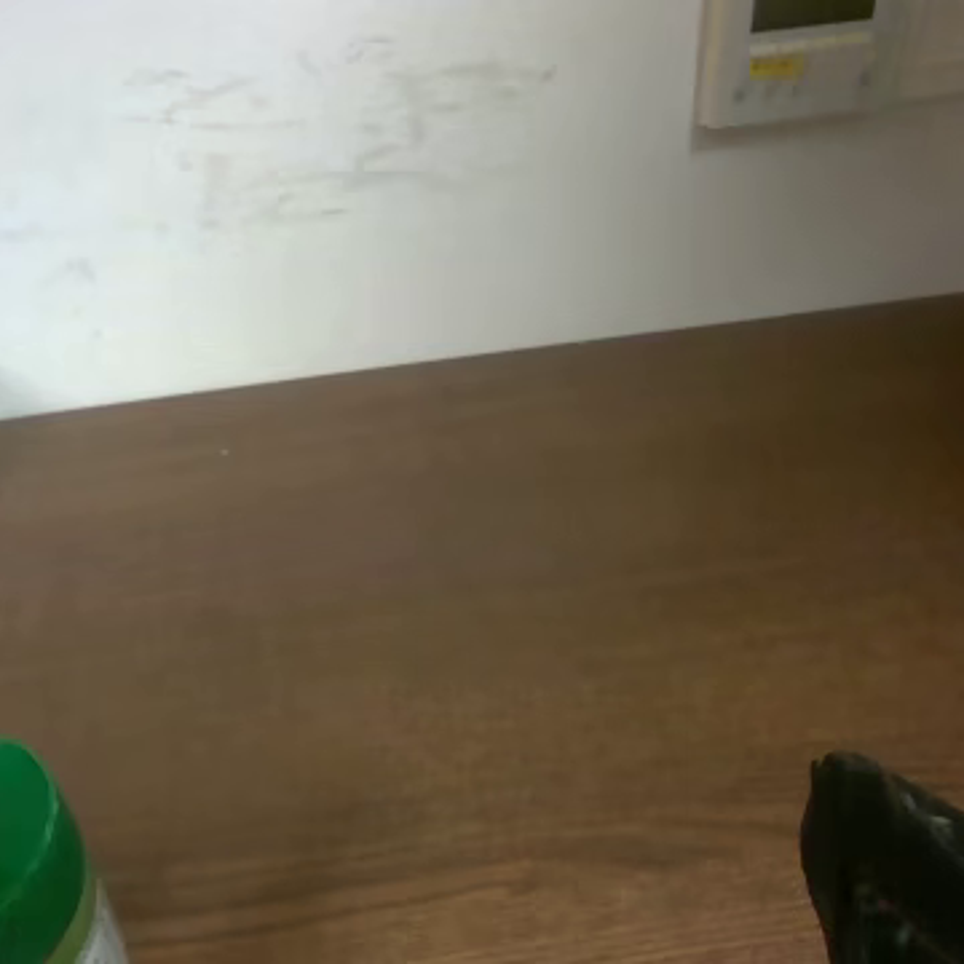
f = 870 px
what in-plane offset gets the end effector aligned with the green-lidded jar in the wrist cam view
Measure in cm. Slide 7.3 centimetres to the left and 9.4 centimetres down.
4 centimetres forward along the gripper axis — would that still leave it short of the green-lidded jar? Yes
